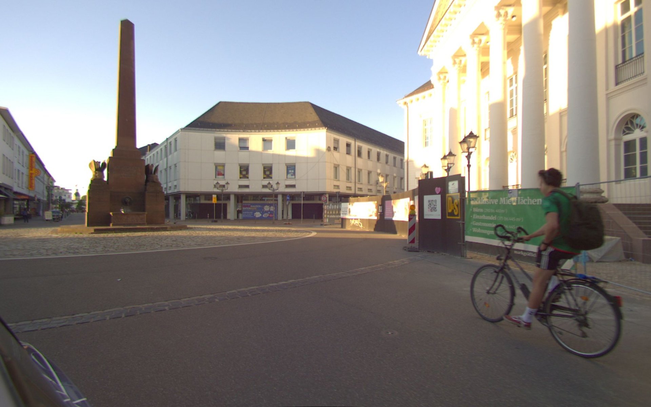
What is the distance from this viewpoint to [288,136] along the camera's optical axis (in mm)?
44909

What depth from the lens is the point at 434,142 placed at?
27.6m

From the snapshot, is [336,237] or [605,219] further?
[336,237]

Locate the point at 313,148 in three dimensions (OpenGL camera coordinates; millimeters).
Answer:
(-927, 6888, -44148)

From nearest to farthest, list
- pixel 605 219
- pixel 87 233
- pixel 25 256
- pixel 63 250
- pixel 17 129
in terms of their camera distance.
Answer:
1. pixel 605 219
2. pixel 25 256
3. pixel 63 250
4. pixel 87 233
5. pixel 17 129

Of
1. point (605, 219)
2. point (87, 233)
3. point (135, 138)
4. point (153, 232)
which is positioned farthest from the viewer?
point (135, 138)

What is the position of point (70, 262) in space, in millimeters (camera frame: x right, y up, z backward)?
(-6378, -1481, -8636)

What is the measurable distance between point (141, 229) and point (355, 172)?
36259mm

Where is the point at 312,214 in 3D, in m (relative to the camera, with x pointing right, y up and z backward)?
(-1.11, -1.72, -47.24)

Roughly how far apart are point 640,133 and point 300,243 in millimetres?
14891

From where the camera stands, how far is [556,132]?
60.6ft

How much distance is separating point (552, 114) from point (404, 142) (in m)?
18.4

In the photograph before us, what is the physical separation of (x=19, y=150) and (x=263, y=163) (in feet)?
117

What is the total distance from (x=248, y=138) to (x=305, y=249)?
36428mm

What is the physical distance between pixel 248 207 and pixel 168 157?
13.6m

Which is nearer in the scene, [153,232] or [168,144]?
[153,232]

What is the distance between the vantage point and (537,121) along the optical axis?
15241mm

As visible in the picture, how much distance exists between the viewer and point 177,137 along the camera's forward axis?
146 ft

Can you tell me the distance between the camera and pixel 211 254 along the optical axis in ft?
32.9

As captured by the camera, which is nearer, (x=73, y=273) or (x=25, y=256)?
(x=73, y=273)

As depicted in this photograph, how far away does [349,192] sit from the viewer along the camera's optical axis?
4826 cm

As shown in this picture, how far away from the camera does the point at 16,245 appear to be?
12398mm

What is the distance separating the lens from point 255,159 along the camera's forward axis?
149 feet
